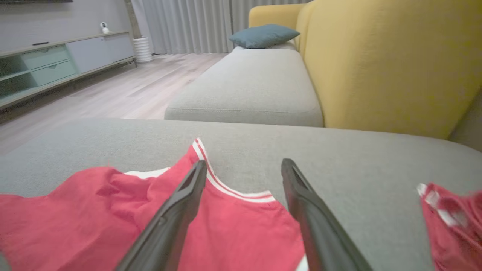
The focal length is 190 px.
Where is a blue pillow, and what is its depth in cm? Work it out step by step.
Position in the image: (265, 36)
Opposite edges: (233, 42), (295, 30)
Apparent span = sqrt((295 - 233)**2 + (42 - 30)**2) = 63 px
Real span ~ 54.1 cm
Depth = focal length * real span / apparent span = 190 * 54.1 / 63 = 163.2 cm
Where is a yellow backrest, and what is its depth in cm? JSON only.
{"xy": [392, 58], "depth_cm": 39.8}
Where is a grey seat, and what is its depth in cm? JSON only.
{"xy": [253, 89], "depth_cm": 67.5}
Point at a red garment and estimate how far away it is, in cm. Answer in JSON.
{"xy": [70, 230], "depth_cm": 20.0}
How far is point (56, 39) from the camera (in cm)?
202.2
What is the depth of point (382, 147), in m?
0.345
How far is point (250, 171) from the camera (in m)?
0.295
